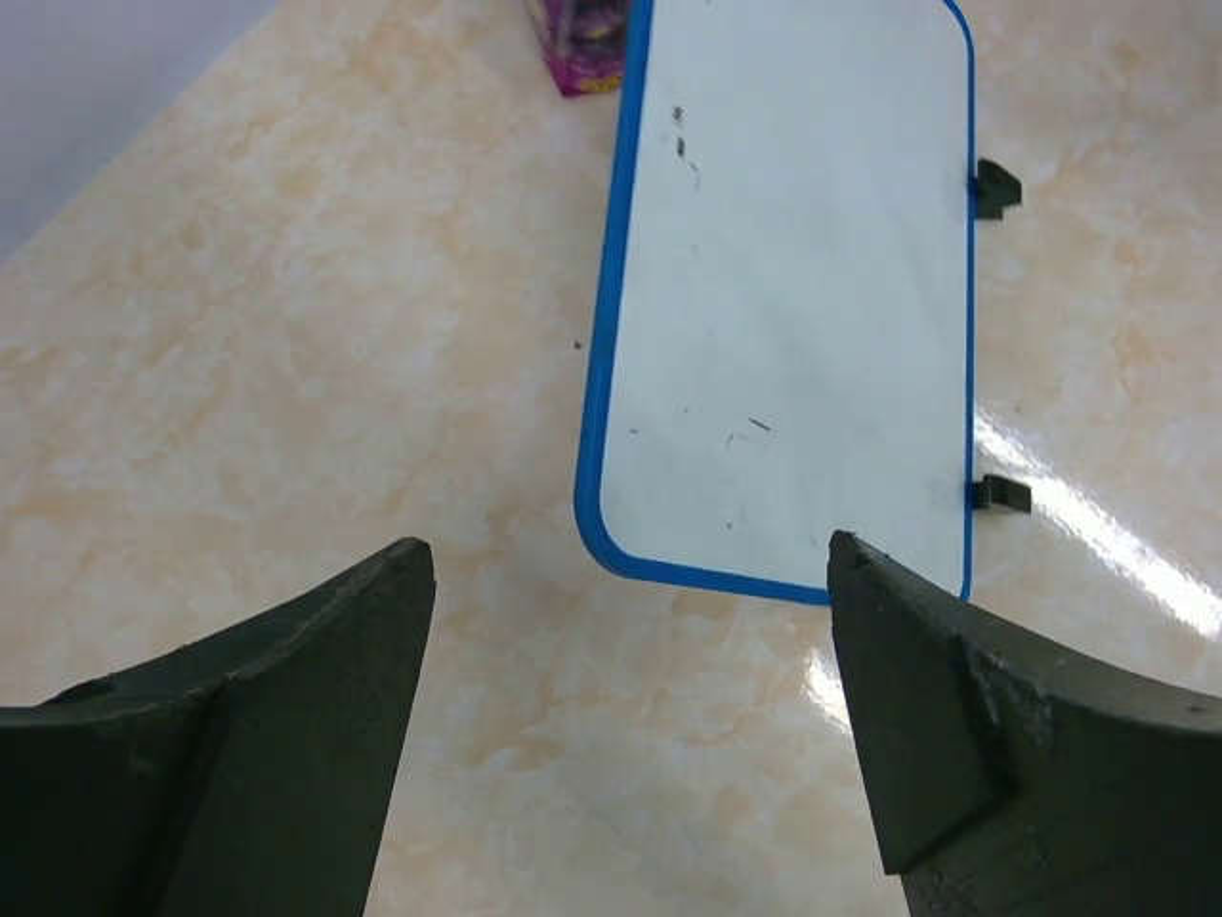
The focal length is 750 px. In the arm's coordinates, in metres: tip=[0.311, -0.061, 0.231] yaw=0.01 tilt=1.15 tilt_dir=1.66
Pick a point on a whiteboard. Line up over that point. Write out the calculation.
Whiteboard: at (778, 390)
Spot straight below the gripper: (665, 584)
Gap right in the picture ≈ 0.035 m
Gap up in the picture ≈ 0.066 m
Picture right, in the arm's axes = (cos(yaw), sin(yaw)) = (cos(0.01), sin(0.01)) = (1.000, 0.010)
Picture up, in the arm's axes = (-sin(yaw), cos(yaw)) = (-0.010, 1.000)
Move = gap right × picture right + gap up × picture up = 0.035 × (1.000, 0.010) + 0.066 × (-0.010, 1.000) = (0.034, 0.066) m
Target = tip + move = (0.311, -0.061) + (0.034, 0.066) = (0.345, 0.005) m
Length of the move = √(0.034² + 0.066²) = 0.074 m
Lined up to begin with (within 0.02 m)? 0.074 ≥ 0.02, so no
